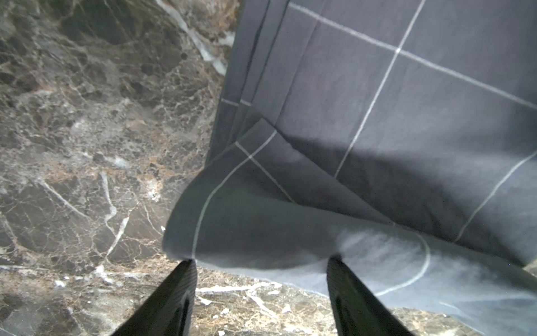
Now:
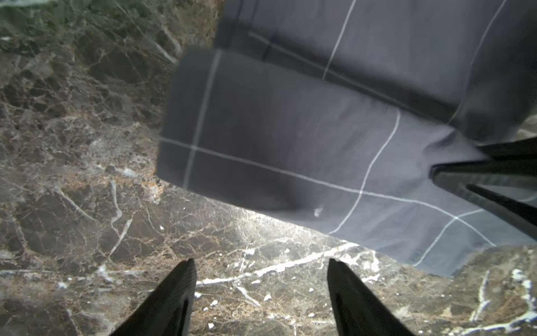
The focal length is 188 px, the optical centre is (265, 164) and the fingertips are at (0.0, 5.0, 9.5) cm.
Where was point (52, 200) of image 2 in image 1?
[36, 193]
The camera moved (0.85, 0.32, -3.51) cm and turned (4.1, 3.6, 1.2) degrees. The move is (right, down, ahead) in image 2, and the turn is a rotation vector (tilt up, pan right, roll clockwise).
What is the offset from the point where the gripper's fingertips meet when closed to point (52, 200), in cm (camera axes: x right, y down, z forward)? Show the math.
Same point in image 1: (36, 193)
Lens distortion: small
Without the rotation = (36, 193) rotated by (-4.1, -3.6, -1.2) degrees = (1, 216)
Parallax in x = 1 − 52 = -51 px
Pixels from centre = 1 − 265 = -264 px
Depth = (focal length × move right − pixels from centre × move ahead) ÷ parallax = (188 × 0.85 − (-264) × (-3.51)) ÷ (-51) = (159.8 − 926.64) ÷ (-51) = -766.84 ÷ (-51) = 15.0 cm
Right of the camera ≈ -17.0 cm
Down from the camera ≈ 2.7 cm
Offset = (right, down, depth) − fingertips = (-17.0, 2.7, 15.0) − (0.0, 5.0, 9.5) = (-17.0, -2.3, 5.5) cm
Is that point where the fingertips would close? no
